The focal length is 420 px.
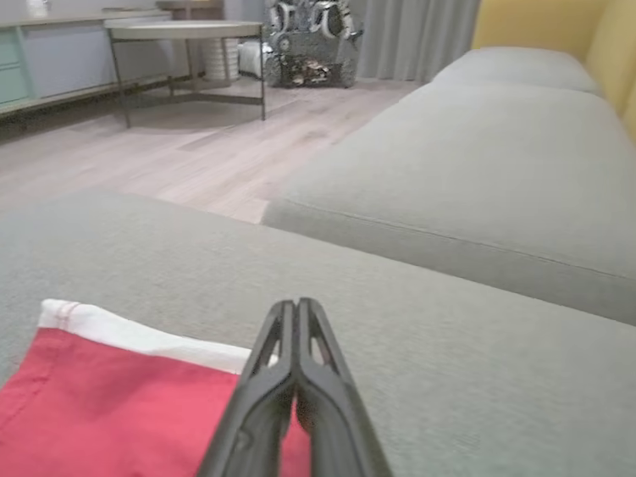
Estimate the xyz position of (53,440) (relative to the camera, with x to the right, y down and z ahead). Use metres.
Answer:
(-0.115, 0.088, 0.166)

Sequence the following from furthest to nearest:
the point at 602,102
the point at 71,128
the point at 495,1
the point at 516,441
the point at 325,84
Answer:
the point at 325,84
the point at 495,1
the point at 71,128
the point at 602,102
the point at 516,441

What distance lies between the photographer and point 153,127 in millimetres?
2180

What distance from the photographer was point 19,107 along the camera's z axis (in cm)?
191.6

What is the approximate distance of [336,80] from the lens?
3245mm

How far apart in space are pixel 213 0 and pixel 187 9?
14.88 inches

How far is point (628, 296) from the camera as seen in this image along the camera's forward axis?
45.2 cm

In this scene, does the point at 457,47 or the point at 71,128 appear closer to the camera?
the point at 71,128

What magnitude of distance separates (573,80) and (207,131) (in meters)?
1.54

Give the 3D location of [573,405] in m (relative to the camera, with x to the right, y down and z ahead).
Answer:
(0.143, 0.093, 0.231)

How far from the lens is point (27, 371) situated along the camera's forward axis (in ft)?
0.63

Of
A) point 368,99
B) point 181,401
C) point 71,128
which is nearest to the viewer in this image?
point 181,401

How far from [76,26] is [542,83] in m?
2.13

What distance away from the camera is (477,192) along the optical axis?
56.1 centimetres

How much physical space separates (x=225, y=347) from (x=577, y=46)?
105.34 inches

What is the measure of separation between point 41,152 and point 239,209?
1.12m

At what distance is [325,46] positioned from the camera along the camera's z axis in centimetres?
321.2

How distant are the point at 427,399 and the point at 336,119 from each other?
227.9cm

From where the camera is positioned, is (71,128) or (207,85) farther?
(207,85)

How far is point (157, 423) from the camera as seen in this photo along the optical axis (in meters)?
0.17

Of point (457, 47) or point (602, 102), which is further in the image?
point (457, 47)

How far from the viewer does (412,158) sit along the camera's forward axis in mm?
655

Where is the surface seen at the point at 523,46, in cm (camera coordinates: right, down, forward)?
(111.3, -103.9, 242.5)
